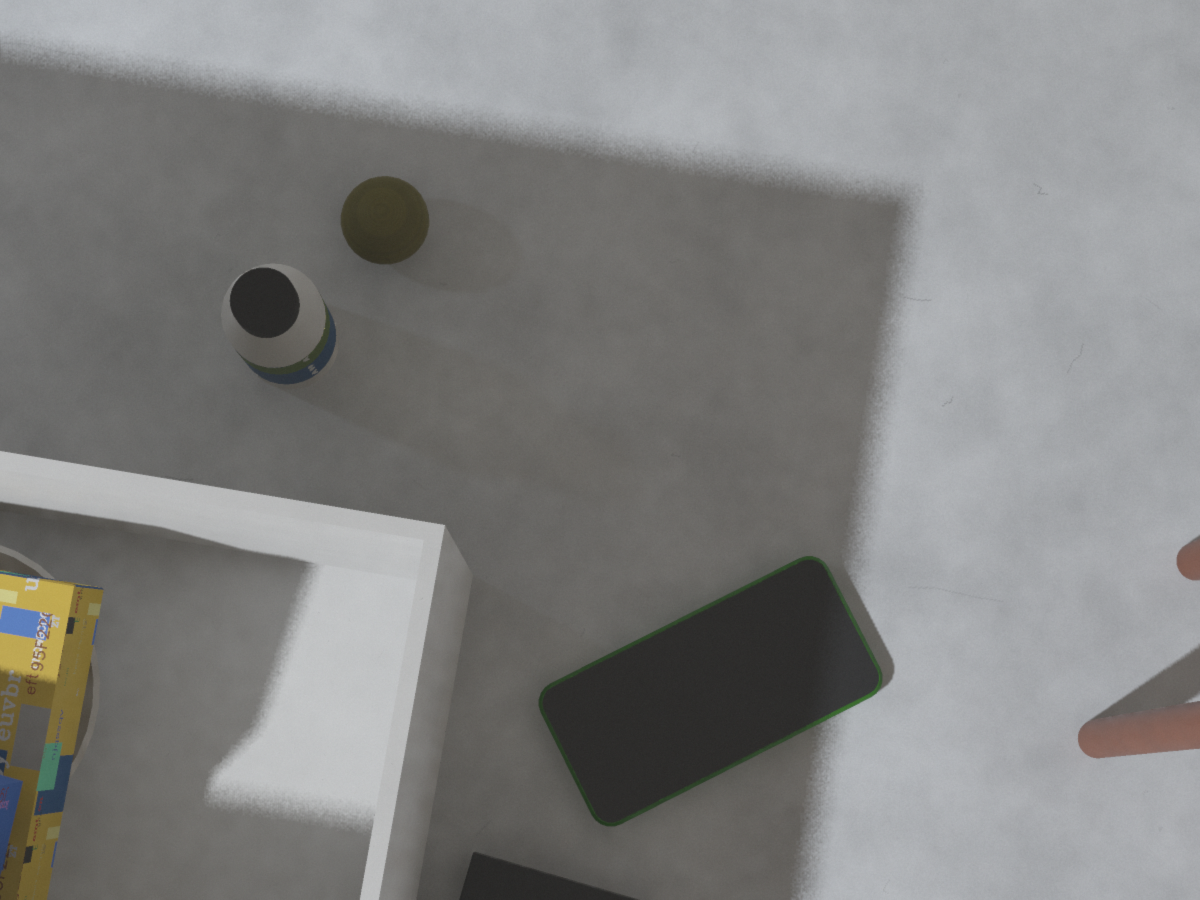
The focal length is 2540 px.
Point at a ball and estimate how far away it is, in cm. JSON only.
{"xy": [384, 220], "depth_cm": 120.5}
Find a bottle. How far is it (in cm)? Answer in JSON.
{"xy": [280, 326], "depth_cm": 113.6}
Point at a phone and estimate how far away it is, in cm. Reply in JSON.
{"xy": [710, 691], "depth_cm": 120.8}
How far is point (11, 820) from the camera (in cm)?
110.3
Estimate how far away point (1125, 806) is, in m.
1.208
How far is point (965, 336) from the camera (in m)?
1.240
